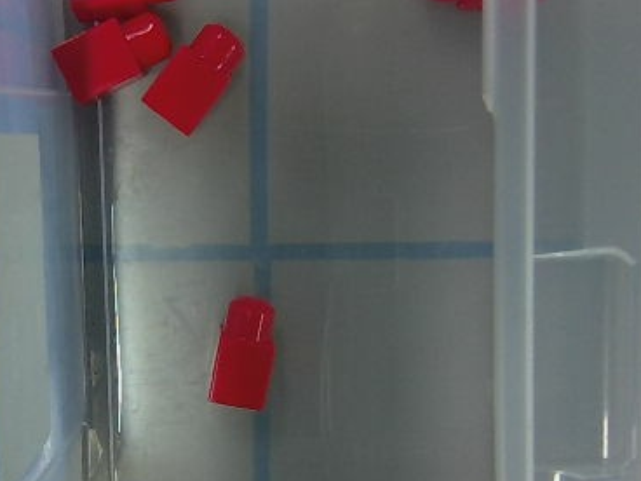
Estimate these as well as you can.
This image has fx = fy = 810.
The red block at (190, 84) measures 3.1 cm across.
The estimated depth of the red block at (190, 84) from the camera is 41.1 cm.
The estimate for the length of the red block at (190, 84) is 5.6 cm.
